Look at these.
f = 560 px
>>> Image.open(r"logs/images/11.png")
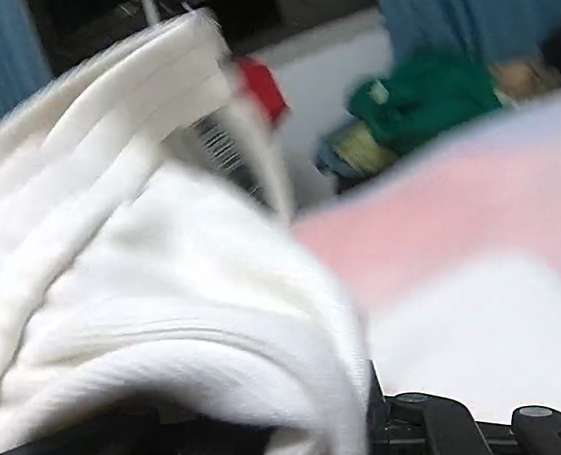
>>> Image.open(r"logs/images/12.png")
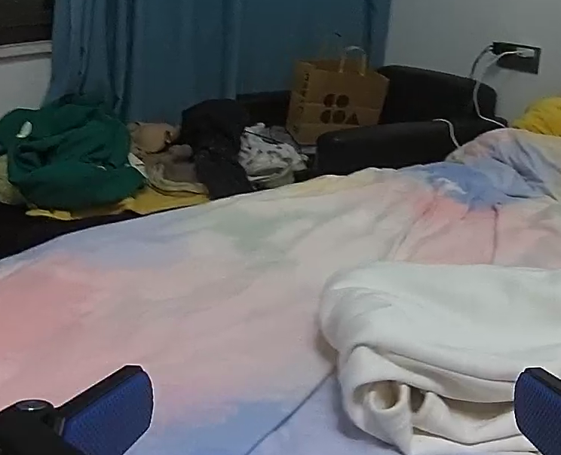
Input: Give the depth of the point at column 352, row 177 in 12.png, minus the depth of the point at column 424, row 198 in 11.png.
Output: 0.53 m.
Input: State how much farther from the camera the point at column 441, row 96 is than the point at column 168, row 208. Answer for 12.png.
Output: 0.46 m.
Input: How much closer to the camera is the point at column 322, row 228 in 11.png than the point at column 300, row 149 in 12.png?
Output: 1.36 m.
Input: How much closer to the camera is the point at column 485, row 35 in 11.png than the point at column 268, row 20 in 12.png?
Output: 0.41 m.
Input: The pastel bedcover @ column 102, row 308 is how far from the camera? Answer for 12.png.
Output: 0.68 m.
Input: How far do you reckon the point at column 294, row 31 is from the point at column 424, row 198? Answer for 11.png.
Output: 1.41 m.
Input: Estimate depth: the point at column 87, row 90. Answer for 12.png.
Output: 1.81 m.
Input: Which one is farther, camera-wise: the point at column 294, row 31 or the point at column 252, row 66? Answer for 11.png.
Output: The point at column 294, row 31.
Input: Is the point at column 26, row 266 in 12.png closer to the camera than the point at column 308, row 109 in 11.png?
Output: Yep.
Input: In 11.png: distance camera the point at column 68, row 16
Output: 2.08 m.
